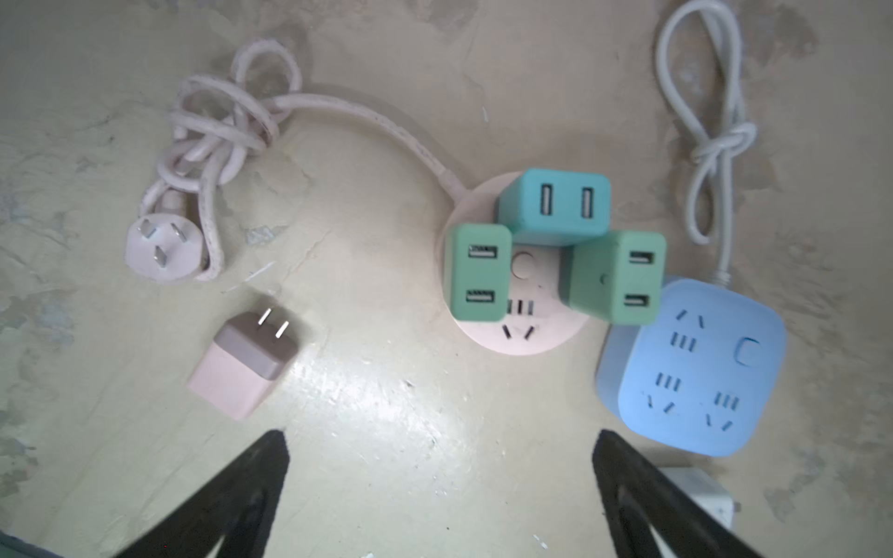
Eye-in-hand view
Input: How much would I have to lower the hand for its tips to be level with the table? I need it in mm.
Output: 121 millimetres
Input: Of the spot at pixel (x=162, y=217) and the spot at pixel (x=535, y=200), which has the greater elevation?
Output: The spot at pixel (x=535, y=200)
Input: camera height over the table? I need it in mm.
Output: 210 millimetres
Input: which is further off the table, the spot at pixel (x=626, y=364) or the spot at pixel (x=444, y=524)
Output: The spot at pixel (x=626, y=364)
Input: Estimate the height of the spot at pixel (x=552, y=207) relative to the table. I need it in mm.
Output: 76 millimetres
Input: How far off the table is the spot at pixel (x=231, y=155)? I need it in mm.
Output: 27 millimetres
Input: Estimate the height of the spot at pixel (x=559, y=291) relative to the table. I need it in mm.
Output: 32 millimetres
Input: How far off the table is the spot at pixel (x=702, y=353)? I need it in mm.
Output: 30 millimetres
